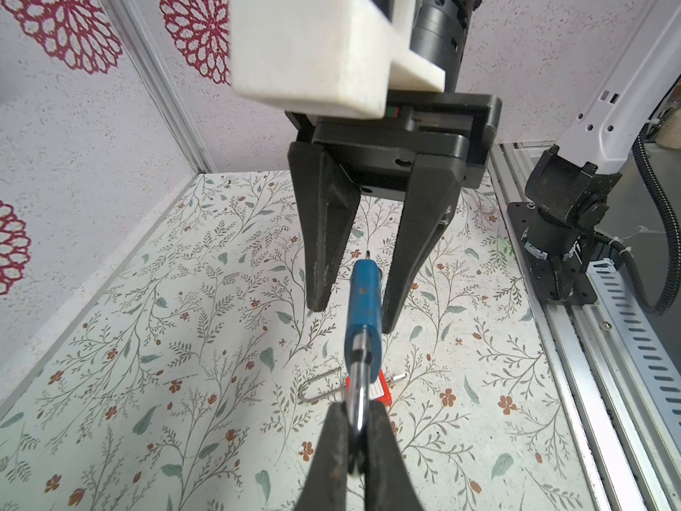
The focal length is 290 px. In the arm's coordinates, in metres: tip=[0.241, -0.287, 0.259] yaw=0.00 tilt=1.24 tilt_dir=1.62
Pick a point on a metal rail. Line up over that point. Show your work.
Metal rail: pixel (635, 355)
Going straight down, the gripper lands at: (353, 419)
Error right in the image: about 0.298 m
Error up in the image: about 0.120 m
Image right, in the arm's axes = (cos(yaw), sin(yaw)) = (cos(0.00), sin(0.00)) = (1.000, 0.000)
Image up, in the arm's axes = (-sin(yaw), cos(yaw)) = (0.000, 1.000)
Move = error right * image right + error up * image up = 0.298 * (1.000, 0.000) + 0.120 * (0.000, 1.000) = (0.298, 0.120) m
Target = tip + move = (0.241, -0.287) + (0.298, 0.120) = (0.539, -0.167) m
Distance to move = sqrt(0.298^2 + 0.120^2) = 0.321 m
Lined up to begin with (within 0.02 m)? 0.321 >= 0.02, so no
